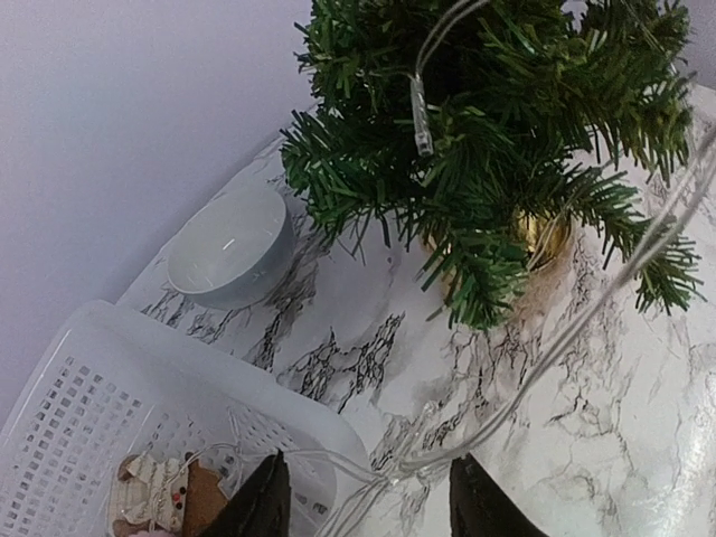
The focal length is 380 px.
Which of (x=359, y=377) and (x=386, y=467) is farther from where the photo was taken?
(x=359, y=377)

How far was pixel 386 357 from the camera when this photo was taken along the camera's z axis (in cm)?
26.9

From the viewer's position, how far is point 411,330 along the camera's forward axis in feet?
0.907

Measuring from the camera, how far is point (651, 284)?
141 mm

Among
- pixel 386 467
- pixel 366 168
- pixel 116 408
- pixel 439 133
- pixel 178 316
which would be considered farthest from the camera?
pixel 178 316

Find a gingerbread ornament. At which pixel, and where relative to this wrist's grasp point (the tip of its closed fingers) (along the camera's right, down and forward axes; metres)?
(158, 492), offset (-0.150, 0.103, 0.121)

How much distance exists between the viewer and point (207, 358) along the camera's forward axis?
0.571 feet

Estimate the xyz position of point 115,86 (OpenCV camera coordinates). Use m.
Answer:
(-0.277, -0.210, 0.320)

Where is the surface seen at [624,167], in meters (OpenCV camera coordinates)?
(0.269, -0.113, 0.317)

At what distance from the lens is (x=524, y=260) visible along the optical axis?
0.129 metres

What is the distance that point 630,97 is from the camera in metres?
0.087

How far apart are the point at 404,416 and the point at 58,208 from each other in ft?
1.343

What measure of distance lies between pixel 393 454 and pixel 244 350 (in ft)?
0.502

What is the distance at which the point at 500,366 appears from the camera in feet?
0.792

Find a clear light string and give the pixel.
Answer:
(543, 367)

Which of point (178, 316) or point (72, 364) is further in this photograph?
point (178, 316)

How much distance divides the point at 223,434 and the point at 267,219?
0.189 meters

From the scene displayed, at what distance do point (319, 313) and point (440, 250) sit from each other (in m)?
0.181

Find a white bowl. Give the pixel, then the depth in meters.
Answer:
(229, 239), 0.343 meters

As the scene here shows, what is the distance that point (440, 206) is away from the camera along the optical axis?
0.142 m
